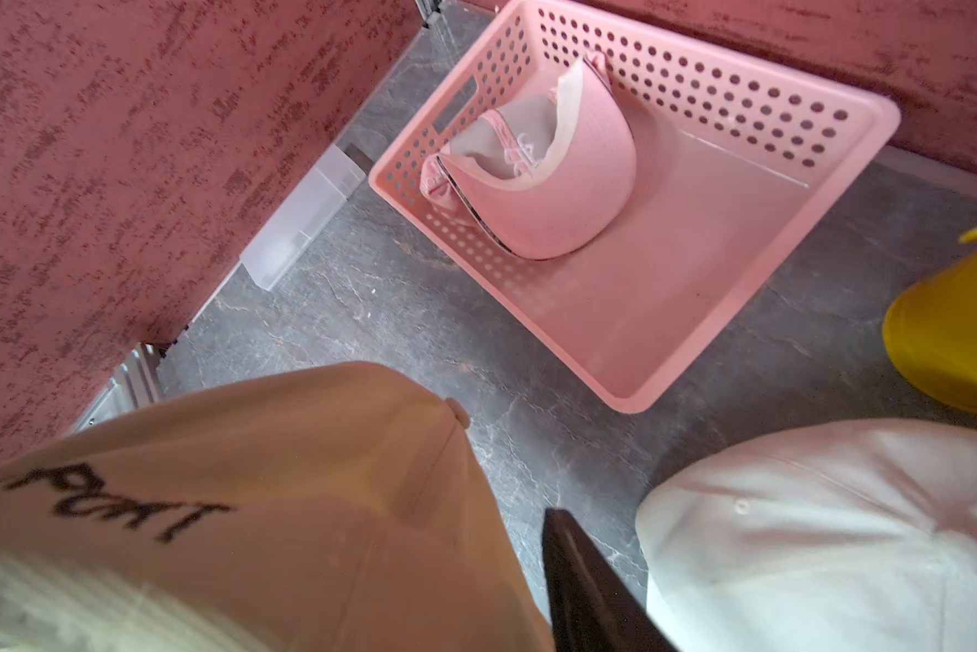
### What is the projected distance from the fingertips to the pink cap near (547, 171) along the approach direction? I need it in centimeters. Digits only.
35.0

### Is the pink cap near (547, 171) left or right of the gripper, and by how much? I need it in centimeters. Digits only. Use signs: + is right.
9.6

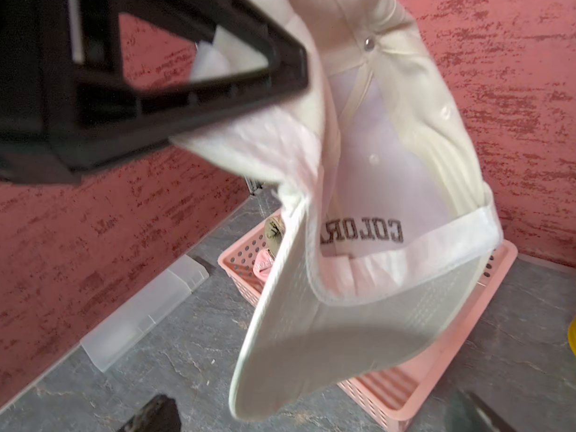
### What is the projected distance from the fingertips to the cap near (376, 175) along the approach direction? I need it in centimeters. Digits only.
11.4

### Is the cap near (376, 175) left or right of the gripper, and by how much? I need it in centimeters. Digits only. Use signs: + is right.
3.8

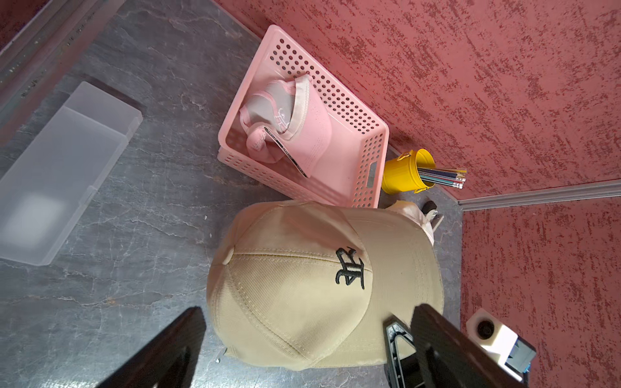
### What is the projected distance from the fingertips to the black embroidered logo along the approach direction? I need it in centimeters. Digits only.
7.9

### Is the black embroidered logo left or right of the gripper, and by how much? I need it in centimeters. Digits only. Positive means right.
3.6

